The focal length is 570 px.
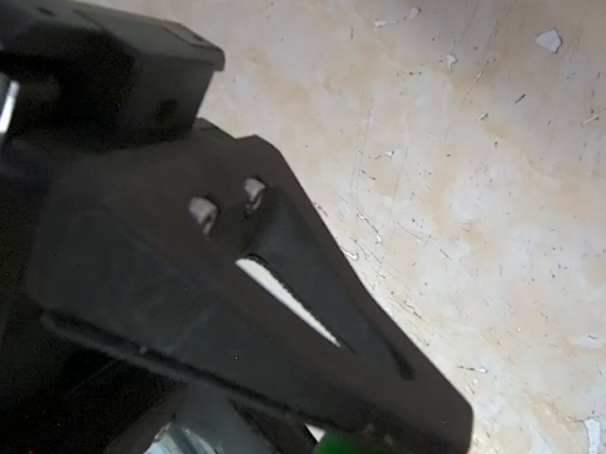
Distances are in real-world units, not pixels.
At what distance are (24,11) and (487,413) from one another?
29.9 cm

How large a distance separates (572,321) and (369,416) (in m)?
0.242

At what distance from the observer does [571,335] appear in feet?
0.964

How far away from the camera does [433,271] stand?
329mm

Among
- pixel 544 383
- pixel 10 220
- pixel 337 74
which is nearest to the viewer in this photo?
pixel 10 220

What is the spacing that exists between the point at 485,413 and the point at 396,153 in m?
0.152

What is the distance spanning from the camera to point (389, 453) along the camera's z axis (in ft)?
0.321

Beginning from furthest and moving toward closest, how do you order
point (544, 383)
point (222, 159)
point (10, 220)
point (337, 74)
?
point (337, 74) > point (544, 383) > point (222, 159) > point (10, 220)

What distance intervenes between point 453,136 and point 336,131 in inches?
2.93

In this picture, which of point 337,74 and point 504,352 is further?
point 337,74

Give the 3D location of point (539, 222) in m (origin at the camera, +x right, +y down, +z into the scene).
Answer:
(0.133, -0.002, 0.301)

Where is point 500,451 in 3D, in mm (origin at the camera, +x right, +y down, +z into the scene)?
(115, 120, 313)

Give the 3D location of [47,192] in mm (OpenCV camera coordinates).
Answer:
(-37, -5, 91)

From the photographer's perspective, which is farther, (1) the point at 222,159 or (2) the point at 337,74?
(2) the point at 337,74

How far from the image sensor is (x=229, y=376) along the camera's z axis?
9.3cm

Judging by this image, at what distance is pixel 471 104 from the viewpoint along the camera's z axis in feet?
1.039

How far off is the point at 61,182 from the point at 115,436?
0.055 meters

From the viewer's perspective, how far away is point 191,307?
9.0cm

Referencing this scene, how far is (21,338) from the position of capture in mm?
103

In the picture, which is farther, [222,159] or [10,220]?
[222,159]

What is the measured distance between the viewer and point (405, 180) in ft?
1.100

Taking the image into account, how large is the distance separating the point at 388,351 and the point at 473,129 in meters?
0.233

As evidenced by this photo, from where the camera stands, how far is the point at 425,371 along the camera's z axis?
0.359 feet
